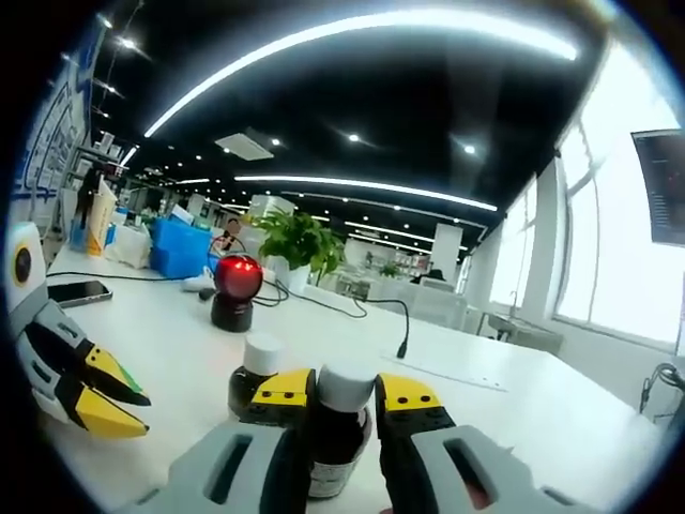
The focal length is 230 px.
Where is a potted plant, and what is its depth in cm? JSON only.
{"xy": [310, 248], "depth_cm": 80.3}
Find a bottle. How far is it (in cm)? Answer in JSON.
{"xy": [340, 417], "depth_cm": 9.4}
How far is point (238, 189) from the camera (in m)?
4.970
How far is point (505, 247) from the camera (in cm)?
315.8
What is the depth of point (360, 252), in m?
5.175
